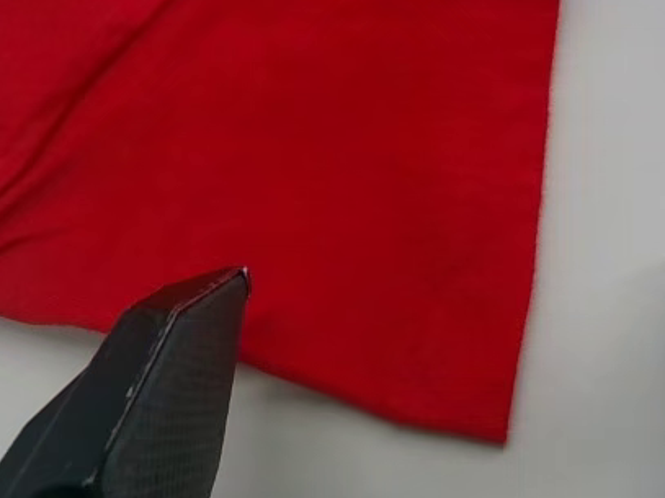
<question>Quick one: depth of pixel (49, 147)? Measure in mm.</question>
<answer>It's about 137 mm away.</answer>
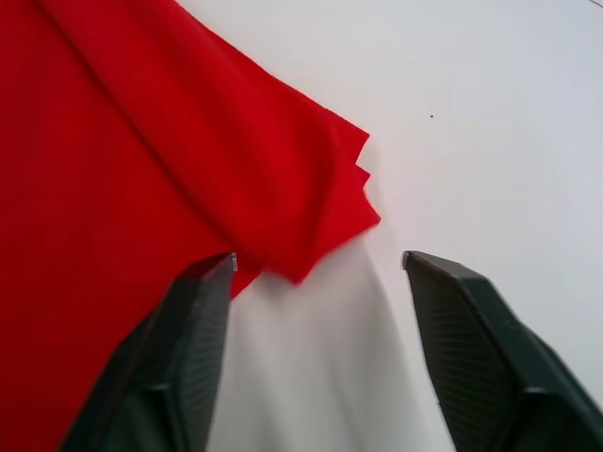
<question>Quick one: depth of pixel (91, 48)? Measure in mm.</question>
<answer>It's about 134 mm away.</answer>
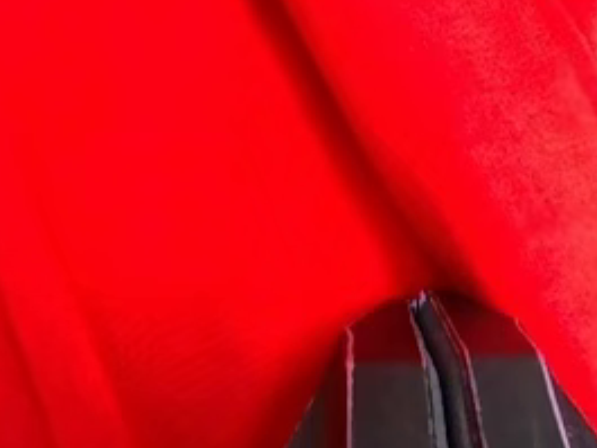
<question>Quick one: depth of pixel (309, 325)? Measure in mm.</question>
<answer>It's about 92 mm away.</answer>
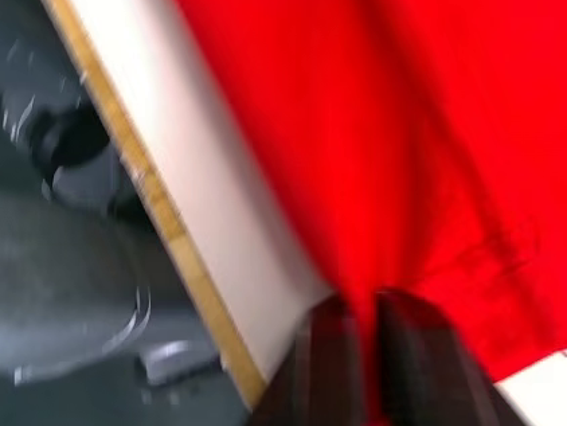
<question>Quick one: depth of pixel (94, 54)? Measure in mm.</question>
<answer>It's about 119 mm away.</answer>
